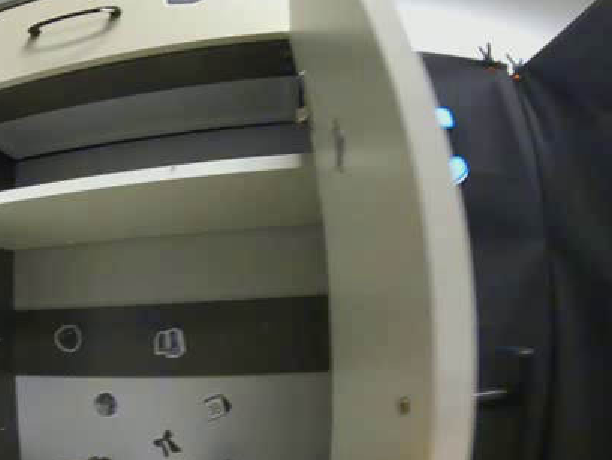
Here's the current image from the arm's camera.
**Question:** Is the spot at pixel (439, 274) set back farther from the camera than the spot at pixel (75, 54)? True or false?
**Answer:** false

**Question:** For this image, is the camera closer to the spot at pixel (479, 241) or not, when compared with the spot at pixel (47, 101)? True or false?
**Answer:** false

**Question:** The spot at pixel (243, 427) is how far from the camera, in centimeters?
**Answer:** It's about 62.8 cm away.

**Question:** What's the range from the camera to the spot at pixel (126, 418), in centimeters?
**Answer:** Roughly 62.3 cm from the viewpoint.

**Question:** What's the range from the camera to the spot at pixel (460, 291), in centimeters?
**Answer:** 15.8 cm.

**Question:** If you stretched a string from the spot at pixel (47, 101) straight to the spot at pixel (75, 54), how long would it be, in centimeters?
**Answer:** ~10.2 cm

